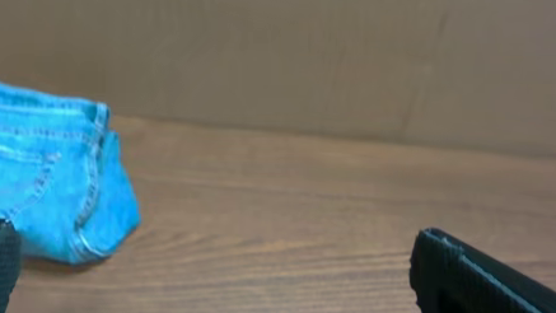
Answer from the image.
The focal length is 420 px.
L/R offset to the denim:
left 22.0 centimeters
gripper advance to level with the denim:
29.3 centimeters
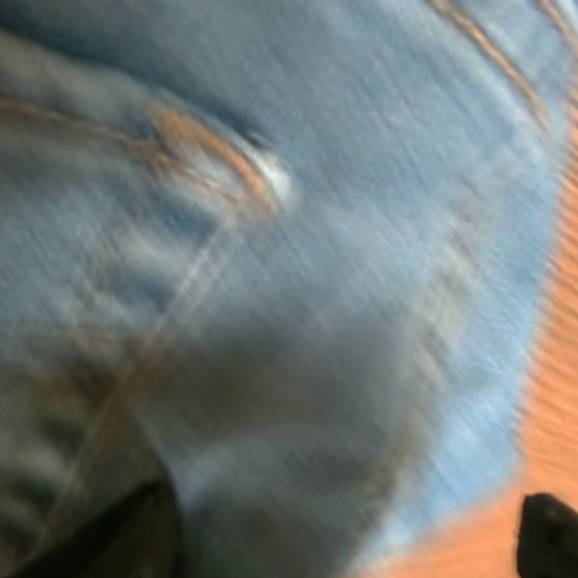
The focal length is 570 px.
L/R offset to the denim:
left 3.3 centimeters
gripper advance to level with the denim:
3.8 centimeters
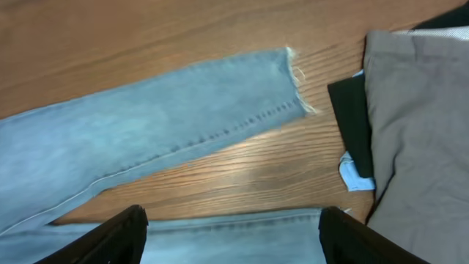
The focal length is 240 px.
L/R offset to the dark cloth at <347, 95>:
right 18.1 centimeters
gripper advance to level with the dark cloth at <347, 95>:
29.4 centimeters
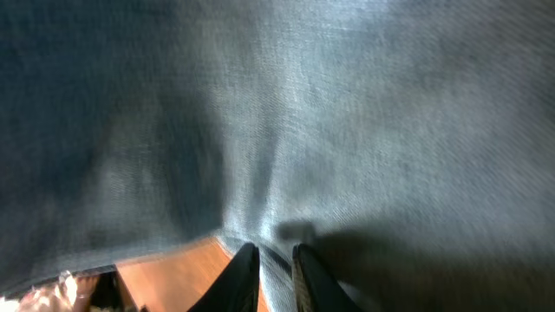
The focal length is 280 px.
L/R offset to the denim:
right 1.8 centimeters
gripper advance to level with the denim:
1.0 centimeters
